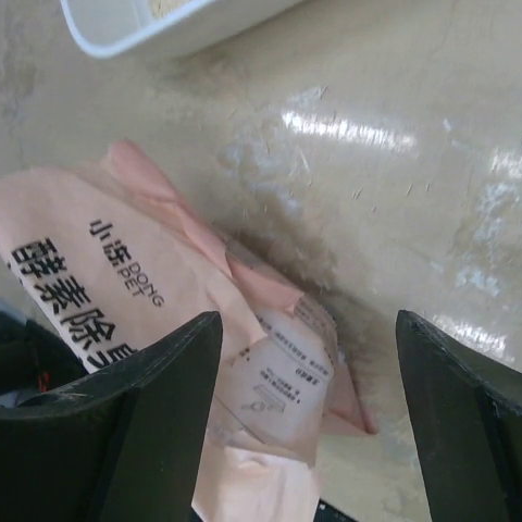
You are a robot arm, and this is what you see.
Question: To fix the centring error on the crumpled orange-pink bag at (119, 250), should the camera be rotated right or left?
Answer: Left

Question: Rotating the image by a full turn, which half holds the crumpled orange-pink bag at (119, 250), left or right?
Answer: Left

